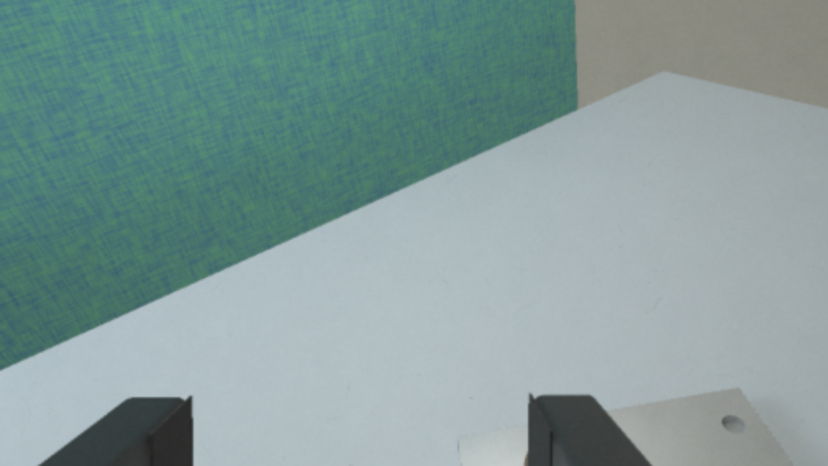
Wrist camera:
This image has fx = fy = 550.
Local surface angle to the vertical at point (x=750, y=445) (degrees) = 90
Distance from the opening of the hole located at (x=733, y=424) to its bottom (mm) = 4
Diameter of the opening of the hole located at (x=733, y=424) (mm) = 10
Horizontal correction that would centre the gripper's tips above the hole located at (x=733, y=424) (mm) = 169
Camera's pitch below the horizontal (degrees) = 34
